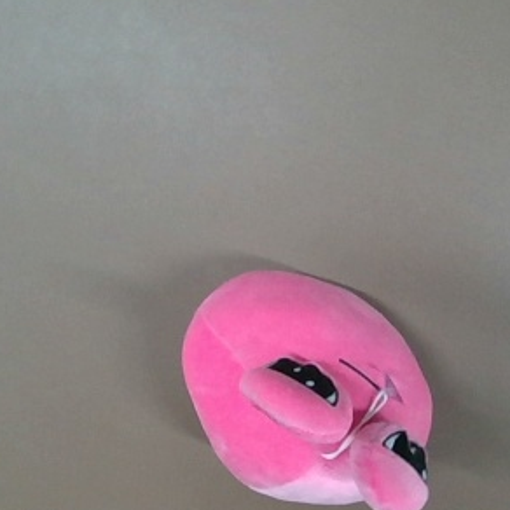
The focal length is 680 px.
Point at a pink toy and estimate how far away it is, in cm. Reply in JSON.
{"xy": [304, 381], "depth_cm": 37.0}
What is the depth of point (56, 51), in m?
0.49
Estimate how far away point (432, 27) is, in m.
0.48
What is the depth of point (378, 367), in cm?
42.9
